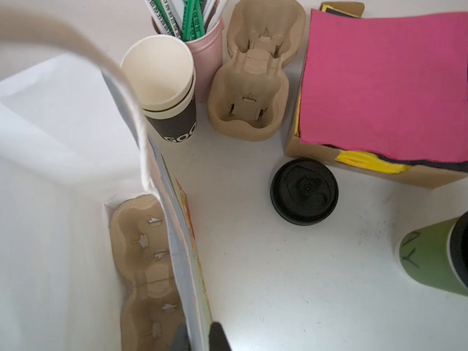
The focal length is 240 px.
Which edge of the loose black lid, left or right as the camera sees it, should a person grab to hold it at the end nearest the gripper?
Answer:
left
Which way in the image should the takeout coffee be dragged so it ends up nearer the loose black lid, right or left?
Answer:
left
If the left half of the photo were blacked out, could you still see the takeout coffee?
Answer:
yes
